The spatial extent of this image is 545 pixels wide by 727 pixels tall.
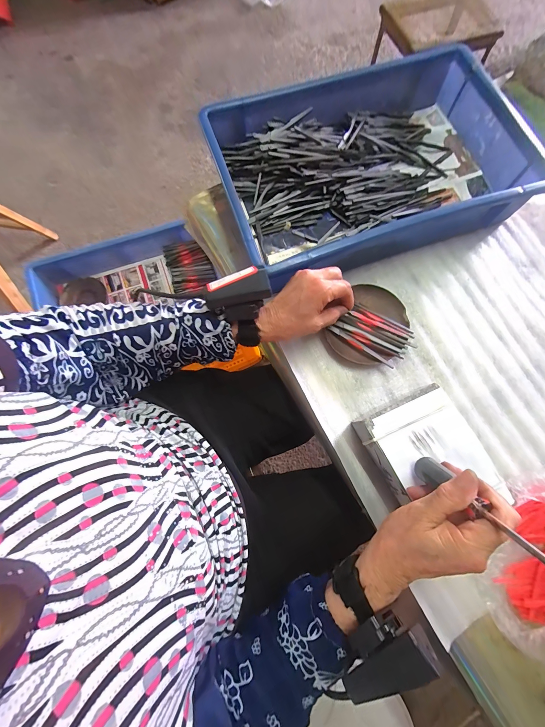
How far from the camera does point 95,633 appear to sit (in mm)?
151

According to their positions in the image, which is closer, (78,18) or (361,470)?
(361,470)

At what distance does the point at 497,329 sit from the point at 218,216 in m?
0.45

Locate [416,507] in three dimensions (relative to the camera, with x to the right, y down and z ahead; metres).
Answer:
(0.123, 0.124, 0.215)

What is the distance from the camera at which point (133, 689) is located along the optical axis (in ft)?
0.48

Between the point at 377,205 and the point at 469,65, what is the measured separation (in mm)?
260

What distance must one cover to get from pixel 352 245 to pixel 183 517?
1.166 feet

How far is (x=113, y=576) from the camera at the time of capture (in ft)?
0.57

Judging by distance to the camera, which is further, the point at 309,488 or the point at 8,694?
the point at 309,488

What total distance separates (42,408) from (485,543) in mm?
340

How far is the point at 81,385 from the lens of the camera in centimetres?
28.7

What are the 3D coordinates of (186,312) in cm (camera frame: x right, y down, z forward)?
(-9.4, -5.4, 31.5)

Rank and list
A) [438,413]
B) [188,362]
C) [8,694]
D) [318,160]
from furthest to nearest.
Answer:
[318,160], [188,362], [438,413], [8,694]

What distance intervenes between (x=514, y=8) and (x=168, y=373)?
2.41m

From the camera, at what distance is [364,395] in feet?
1.18

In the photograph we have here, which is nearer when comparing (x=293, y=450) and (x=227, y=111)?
(x=227, y=111)

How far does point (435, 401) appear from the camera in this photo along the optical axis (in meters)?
0.29

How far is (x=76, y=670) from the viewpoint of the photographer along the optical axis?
0.445 ft

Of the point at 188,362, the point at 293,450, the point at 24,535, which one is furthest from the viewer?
the point at 293,450

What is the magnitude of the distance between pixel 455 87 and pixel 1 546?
765mm

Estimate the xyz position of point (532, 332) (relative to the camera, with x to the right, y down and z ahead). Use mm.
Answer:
(373, -41, 370)

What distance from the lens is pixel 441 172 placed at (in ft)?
1.49

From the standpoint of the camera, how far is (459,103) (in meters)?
0.46
